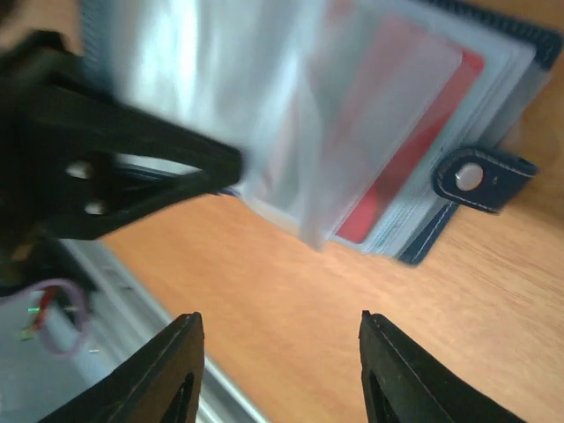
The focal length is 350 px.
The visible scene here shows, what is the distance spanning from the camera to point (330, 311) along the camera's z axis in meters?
0.193

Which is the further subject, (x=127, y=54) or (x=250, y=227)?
(x=250, y=227)

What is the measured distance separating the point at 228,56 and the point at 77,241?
1.122 ft

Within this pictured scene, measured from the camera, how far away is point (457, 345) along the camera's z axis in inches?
6.10

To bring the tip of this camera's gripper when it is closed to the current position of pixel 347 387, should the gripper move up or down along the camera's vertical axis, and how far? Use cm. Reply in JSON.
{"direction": "down", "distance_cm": 6.6}

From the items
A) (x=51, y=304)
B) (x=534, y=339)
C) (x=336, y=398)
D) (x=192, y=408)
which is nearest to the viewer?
(x=192, y=408)

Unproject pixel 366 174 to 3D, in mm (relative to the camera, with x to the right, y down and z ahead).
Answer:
(32, -13, 129)

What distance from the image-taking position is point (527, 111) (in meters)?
0.130

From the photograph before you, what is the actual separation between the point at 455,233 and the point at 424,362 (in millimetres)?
102

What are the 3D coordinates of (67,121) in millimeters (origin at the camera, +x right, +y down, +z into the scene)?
(-70, -29, 113)

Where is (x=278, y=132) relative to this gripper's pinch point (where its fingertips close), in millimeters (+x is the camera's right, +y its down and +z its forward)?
(-1, -62, 32)

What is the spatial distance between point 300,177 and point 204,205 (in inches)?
4.98

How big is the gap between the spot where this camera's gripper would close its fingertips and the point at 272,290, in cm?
12.2

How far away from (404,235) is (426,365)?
8.5 centimetres

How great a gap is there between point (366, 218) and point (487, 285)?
0.061 metres

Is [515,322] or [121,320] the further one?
[121,320]

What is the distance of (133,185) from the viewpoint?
0.151m

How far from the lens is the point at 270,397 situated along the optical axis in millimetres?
228

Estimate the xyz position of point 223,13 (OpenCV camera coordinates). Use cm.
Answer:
(-1.8, -6.1, 10.8)

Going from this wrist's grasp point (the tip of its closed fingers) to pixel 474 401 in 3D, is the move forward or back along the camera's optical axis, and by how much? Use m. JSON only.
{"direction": "back", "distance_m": 0.043}

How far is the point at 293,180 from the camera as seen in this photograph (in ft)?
0.446

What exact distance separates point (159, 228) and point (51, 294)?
0.668ft

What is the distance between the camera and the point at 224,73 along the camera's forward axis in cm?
11.8

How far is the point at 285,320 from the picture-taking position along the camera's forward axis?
0.212m

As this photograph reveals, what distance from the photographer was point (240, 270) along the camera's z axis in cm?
23.1

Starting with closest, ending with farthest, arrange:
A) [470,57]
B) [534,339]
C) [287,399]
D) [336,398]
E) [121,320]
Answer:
[470,57], [534,339], [336,398], [287,399], [121,320]

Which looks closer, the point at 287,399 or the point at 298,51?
the point at 298,51
